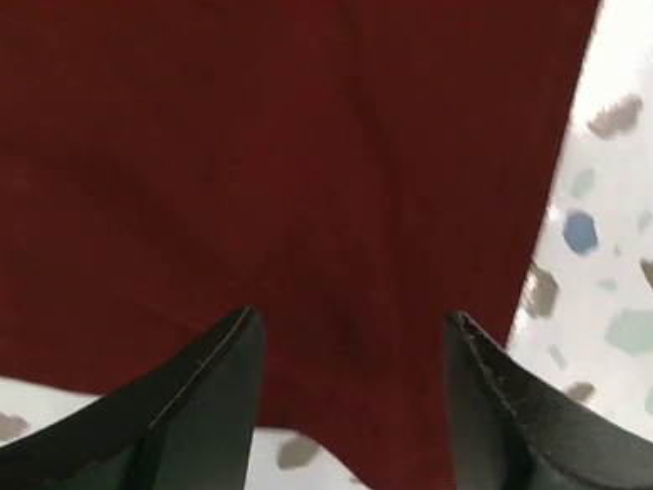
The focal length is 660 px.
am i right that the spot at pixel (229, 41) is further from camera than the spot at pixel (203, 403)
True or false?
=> True
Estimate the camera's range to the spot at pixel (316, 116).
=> 223 millimetres
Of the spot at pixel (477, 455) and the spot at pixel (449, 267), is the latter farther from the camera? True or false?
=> True
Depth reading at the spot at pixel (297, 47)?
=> 218 millimetres
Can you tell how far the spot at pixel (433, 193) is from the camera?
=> 224 millimetres
